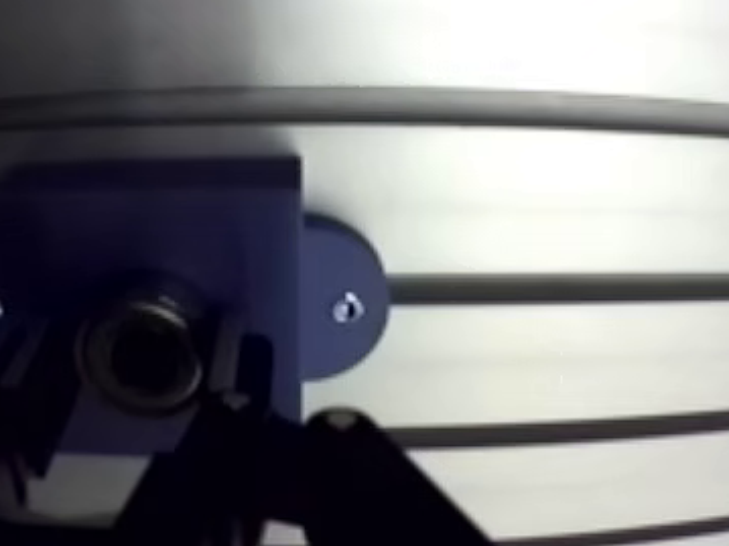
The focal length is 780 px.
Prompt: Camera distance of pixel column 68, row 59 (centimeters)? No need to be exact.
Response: ~17 cm

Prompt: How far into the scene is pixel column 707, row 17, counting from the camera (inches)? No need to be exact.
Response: ~7 in

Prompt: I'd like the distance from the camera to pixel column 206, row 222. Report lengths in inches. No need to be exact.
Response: ~7 in

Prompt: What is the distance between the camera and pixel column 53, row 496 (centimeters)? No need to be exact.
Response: ~23 cm

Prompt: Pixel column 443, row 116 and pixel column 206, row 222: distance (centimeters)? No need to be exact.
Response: ~7 cm

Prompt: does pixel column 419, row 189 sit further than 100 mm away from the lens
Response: yep

